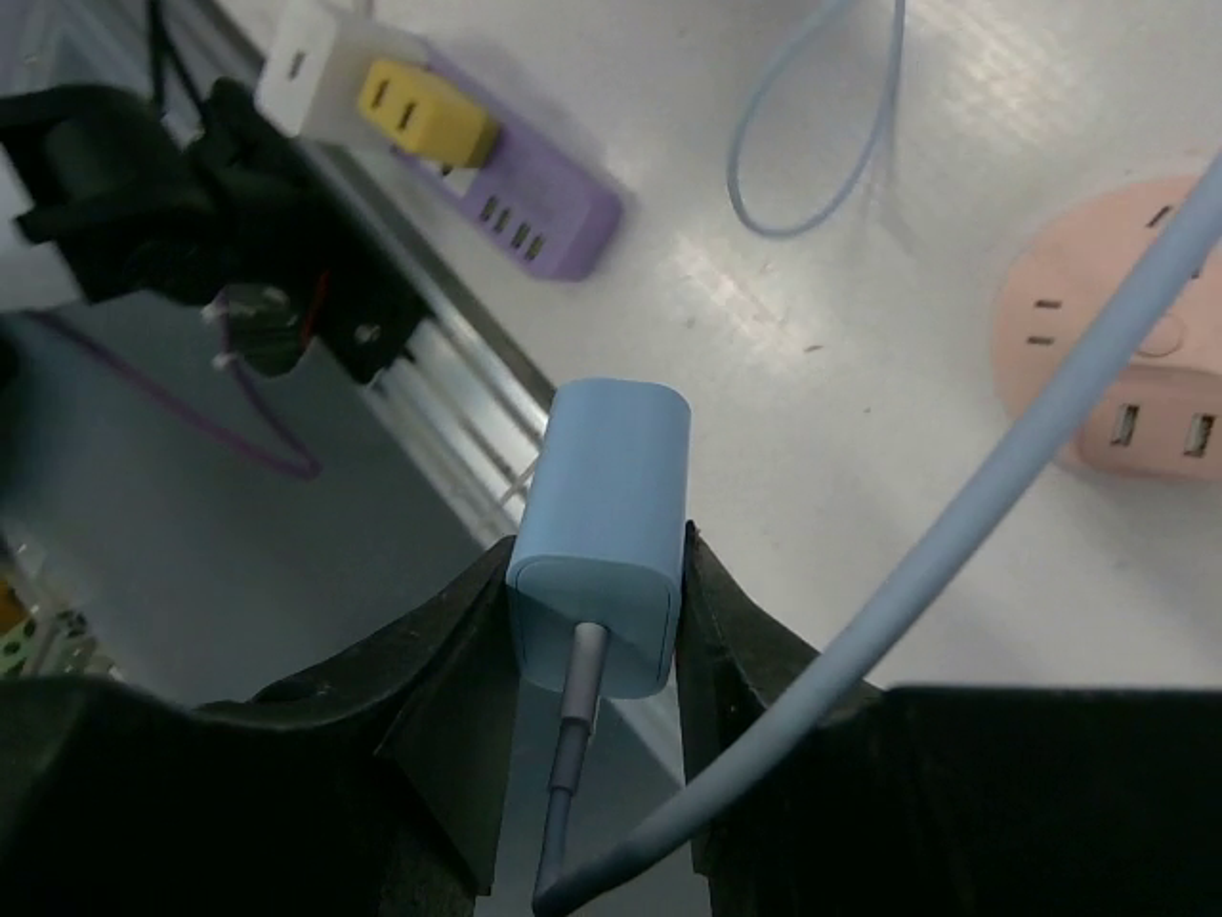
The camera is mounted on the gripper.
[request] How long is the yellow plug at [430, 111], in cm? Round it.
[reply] 6 centimeters
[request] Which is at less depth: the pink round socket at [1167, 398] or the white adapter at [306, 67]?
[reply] the pink round socket
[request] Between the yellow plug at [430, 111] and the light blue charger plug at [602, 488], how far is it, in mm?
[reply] 246 millimeters
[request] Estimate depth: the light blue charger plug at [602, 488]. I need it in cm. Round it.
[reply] 12 centimeters
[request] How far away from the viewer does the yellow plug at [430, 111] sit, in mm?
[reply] 306 millimeters
